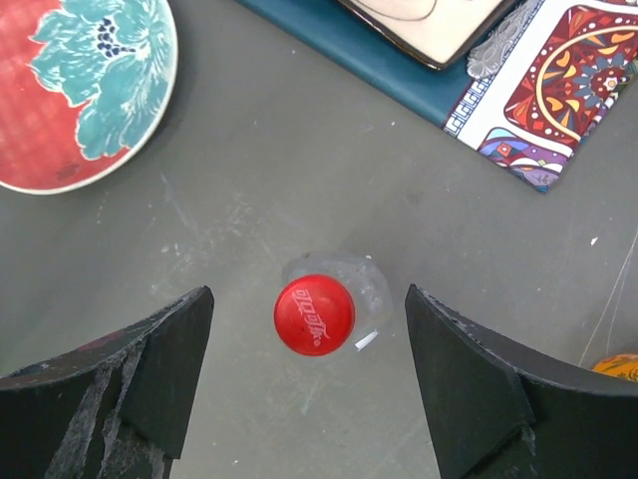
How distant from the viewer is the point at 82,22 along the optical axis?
0.345m

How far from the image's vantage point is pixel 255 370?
0.300 metres

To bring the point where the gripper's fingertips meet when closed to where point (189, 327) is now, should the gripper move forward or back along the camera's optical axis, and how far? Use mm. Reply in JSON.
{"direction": "back", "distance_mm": 28}

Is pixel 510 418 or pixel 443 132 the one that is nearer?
pixel 510 418

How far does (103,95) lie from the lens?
0.334 meters

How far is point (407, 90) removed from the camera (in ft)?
0.983

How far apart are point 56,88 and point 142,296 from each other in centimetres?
20.2

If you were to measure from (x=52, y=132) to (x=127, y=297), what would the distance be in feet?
0.525

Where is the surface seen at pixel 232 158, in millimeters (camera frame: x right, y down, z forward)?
(-71, -70, 322)

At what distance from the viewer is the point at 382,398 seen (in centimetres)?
28.5

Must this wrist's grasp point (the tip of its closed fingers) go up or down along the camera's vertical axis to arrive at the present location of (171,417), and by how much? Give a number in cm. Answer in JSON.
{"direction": "down", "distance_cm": 2.8}

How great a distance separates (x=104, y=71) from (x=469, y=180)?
1.051 ft

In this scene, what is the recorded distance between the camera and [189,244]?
0.319 metres

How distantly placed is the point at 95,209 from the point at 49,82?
12.4 cm

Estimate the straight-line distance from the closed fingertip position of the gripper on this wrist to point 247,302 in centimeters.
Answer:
16.8

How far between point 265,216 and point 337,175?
65 mm

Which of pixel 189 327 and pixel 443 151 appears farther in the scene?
pixel 443 151

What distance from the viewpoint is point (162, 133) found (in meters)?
0.333

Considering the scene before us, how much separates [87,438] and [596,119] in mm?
343

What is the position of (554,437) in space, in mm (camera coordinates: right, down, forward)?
(36, 30, 59)

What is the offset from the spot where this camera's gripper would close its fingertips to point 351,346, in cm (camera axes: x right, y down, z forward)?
(2.8, 5.7, 14.3)

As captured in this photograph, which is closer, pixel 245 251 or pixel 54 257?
pixel 245 251

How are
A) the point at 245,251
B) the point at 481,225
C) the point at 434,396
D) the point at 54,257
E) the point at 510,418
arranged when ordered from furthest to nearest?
1. the point at 54,257
2. the point at 245,251
3. the point at 481,225
4. the point at 434,396
5. the point at 510,418

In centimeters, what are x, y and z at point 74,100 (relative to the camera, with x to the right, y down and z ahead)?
(-21.4, -12.4, 33.8)

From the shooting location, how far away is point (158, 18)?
1.056 feet

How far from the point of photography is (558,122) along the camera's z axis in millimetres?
279

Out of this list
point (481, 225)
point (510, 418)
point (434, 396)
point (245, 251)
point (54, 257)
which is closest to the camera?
point (510, 418)
